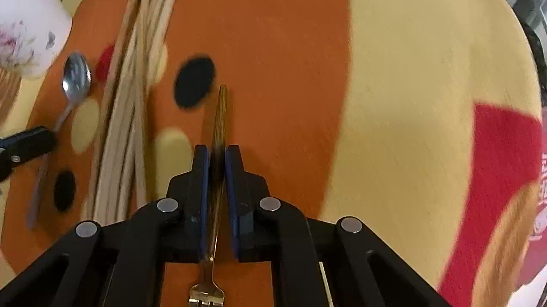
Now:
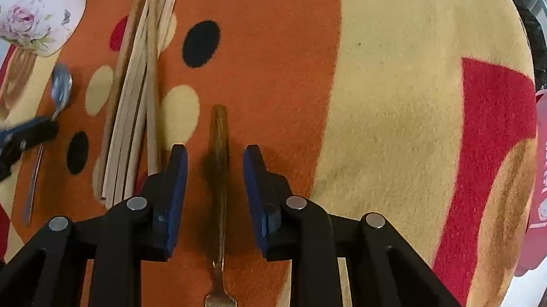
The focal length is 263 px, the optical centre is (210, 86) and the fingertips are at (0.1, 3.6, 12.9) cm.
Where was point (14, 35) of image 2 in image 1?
out of view
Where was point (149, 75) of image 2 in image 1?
[138, 114]
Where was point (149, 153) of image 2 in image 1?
[139, 197]
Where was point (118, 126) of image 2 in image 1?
[106, 165]
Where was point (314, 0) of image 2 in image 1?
[320, 34]
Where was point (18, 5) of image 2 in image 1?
out of view
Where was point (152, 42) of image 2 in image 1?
[141, 76]
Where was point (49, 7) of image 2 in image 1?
[32, 30]
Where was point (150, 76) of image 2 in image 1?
[139, 116]
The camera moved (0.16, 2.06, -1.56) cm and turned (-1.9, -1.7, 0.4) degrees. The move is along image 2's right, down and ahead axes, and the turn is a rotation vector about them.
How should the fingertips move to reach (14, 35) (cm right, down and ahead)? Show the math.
In image 1: out of view, so can't triangulate
Depth by eye ≈ 20.4 cm
Right of the camera ≈ -19.5 cm
Down from the camera ≈ -5.1 cm
From the fingertips = (right, down, depth) - fingertips = (-19.5, -5.1, 20.4) - (0.1, 3.6, 12.9) = (-19.6, -8.7, 7.5) cm
Between the fingers? no
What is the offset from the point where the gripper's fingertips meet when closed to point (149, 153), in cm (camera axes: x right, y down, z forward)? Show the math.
In image 1: (139, 197)
Lens distortion: too large to triangulate
Depth by eye ≈ 15.1 cm
Right of the camera ≈ -3.6 cm
Down from the camera ≈ 4.0 cm
From the fingertips = (right, down, depth) - fingertips = (-3.6, 4.0, 15.1) - (0.1, 3.6, 12.9) = (-3.7, 0.4, 2.2) cm
Between the fingers? no
